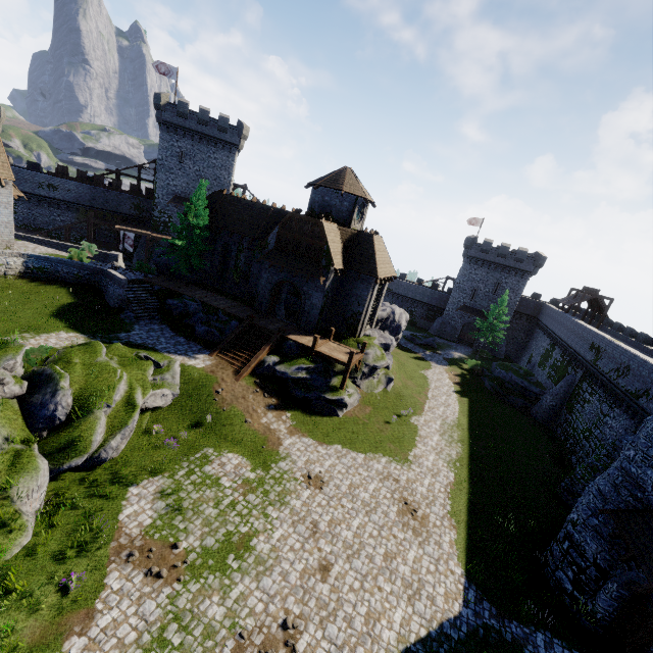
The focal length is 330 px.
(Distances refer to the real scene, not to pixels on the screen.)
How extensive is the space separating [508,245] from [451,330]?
1586 cm

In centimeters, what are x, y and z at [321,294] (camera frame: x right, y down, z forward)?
(-37, -260, 2638)

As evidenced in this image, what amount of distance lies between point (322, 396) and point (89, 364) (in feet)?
46.2

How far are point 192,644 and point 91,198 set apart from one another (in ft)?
169

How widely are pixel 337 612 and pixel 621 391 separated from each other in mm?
23938

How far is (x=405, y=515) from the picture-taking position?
55.8 ft

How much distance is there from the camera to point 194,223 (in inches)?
1177

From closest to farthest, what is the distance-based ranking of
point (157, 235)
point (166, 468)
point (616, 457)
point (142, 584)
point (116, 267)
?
1. point (142, 584)
2. point (166, 468)
3. point (616, 457)
4. point (116, 267)
5. point (157, 235)

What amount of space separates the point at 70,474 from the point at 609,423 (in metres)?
33.2

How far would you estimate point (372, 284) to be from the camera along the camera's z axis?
91.5 feet

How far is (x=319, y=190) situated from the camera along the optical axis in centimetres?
2845

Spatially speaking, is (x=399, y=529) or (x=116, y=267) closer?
(x=399, y=529)

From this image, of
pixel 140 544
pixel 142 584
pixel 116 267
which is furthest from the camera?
pixel 116 267

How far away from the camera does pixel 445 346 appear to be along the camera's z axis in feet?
168

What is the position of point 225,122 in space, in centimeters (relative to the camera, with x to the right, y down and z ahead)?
(-1352, -2739, 4394)

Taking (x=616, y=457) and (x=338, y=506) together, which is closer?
(x=338, y=506)

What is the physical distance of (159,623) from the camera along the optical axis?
33.9 feet

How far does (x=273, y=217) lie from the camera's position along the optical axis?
103ft

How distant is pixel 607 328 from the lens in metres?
37.6

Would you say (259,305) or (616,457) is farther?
(259,305)

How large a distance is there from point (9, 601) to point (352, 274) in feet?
82.9

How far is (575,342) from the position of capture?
33.9 m

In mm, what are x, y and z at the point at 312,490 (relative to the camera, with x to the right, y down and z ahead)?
(-717, 8527, 17000)
